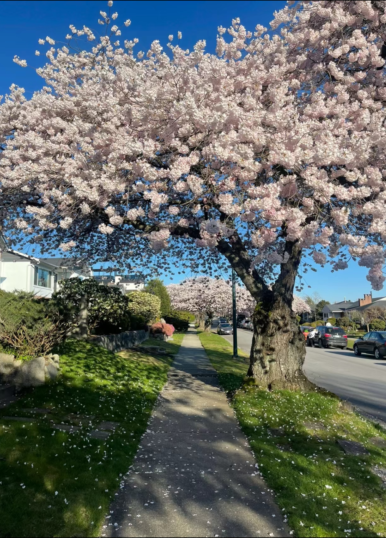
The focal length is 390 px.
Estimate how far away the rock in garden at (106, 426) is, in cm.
661.7
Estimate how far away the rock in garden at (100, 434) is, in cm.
608.6
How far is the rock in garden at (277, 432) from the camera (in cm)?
662.9
